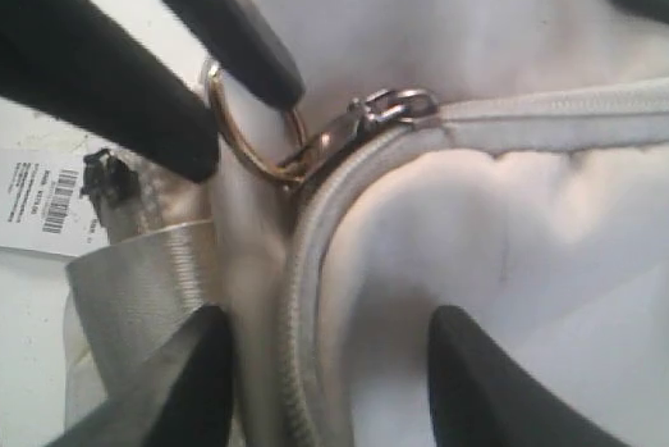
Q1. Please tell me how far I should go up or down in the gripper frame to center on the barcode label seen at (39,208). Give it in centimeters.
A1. Move 3.8cm down.

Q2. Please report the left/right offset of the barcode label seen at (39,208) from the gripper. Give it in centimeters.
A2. Something like 13.1cm to the left.

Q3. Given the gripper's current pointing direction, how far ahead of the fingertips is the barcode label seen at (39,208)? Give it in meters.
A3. Roughly 0.171m.

